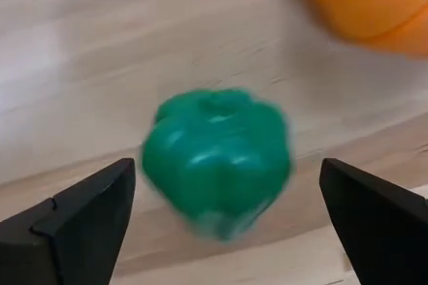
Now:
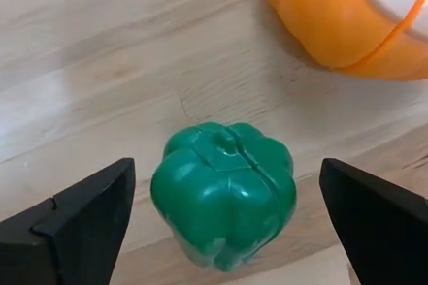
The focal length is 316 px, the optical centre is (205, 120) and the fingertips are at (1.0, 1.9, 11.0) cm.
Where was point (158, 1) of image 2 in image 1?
out of view
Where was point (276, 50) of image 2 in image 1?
[296, 15]
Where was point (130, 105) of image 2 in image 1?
[132, 64]
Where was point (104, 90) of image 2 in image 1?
[105, 47]
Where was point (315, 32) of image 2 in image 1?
out of view
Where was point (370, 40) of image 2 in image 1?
[405, 7]
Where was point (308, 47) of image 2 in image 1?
[334, 12]
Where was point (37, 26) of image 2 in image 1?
out of view
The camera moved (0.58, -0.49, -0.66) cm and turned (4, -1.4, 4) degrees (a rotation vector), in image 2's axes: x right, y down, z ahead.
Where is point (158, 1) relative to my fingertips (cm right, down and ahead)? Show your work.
In image 1: out of view, so can't triangulate
Depth by eye ≈ 11.6 cm
Right of the camera = (x − centre x) × depth ÷ focal length = (158 − 205) × 11.6 ÷ 316 = -1.7 cm
Down from the camera = (y − centre y) × depth ÷ focal length = (1 − 120) × 11.6 ÷ 316 = -4.4 cm
Offset = (right, down, depth) − fingertips = (-1.7, -4.4, 11.6) − (1.0, 1.9, 11.0) = (-2.7, -6.3, 0.6) cm
If I closed now, would that point be between the fingertips? no
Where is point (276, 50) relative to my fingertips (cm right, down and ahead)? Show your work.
In image 1: (296, 15)
Lens distortion: small
Corrected for the turn = (296, 15) rotated by (-4, 1.4, -4) degrees = (296, 32)
Shift in x = 296 − 276 = 20 px
Pixels from centre = 296 − 205 = 91 px
Depth = (focal length × move right − pixels from centre × move ahead) ÷ shift = (316 × 0.58 − 91 × (-0.66)) ÷ 20 = (183.28 − (-60.06)) ÷ 20 = 243.34 ÷ 20 = 12.2 cm
Right of the camera = (x − centre x) × depth ÷ focal length = (276 − 205) × 12.2 ÷ 316 = 2.7 cm
Down from the camera = (y − centre y) × depth ÷ focal length = (50 − 120) × 12.2 ÷ 316 = -2.7 cm
Offset = (right, down, depth) − fingertips = (2.7, -2.7, 12.2) − (1.0, 1.9, 11.0) = (1.7, -4.6, 1.2) cm
If I closed now, would that point be between the fingertips? no
